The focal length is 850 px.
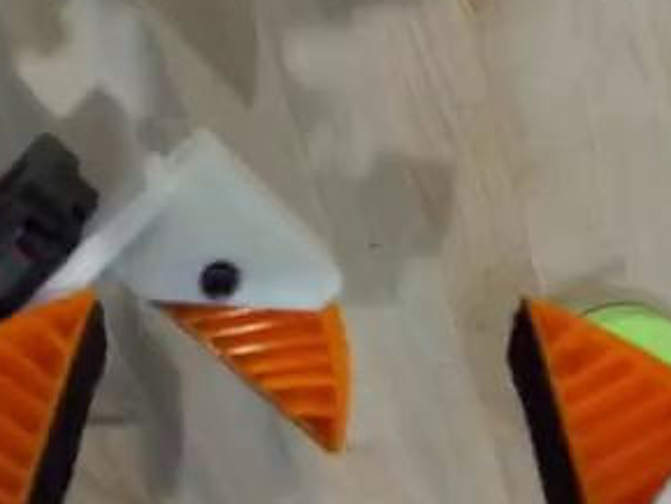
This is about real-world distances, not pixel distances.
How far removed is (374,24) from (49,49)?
0.143 m

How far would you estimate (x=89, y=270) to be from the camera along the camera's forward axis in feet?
0.639

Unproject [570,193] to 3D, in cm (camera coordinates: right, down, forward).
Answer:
(11.5, -2.8, 42.8)

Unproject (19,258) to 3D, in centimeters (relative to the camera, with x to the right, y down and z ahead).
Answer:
(-7.2, 0.2, 18.8)

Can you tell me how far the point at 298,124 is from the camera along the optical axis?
0.392 metres

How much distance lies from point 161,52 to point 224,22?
3.0 centimetres

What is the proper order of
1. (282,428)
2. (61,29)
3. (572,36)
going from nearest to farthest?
(61,29), (572,36), (282,428)

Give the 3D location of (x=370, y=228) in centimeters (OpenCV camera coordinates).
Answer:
(1.6, -1.1, 41.4)

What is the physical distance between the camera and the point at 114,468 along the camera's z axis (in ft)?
1.416

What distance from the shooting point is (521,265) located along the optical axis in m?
0.435

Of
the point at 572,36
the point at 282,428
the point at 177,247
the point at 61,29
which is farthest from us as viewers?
the point at 282,428

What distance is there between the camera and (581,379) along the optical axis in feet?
0.533

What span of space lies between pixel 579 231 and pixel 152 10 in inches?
9.15

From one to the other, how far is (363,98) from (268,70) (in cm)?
4.6

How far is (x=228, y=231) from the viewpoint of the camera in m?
0.211

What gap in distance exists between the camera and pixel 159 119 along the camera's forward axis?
379 mm

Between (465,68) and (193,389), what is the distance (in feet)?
0.669

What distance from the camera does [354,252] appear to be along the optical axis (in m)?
0.416

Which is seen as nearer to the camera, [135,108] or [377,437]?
[135,108]

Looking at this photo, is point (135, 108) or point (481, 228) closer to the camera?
point (135, 108)

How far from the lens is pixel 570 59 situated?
0.405m

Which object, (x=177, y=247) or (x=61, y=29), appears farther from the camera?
(x=61, y=29)

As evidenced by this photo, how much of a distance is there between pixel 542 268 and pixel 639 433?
0.976ft
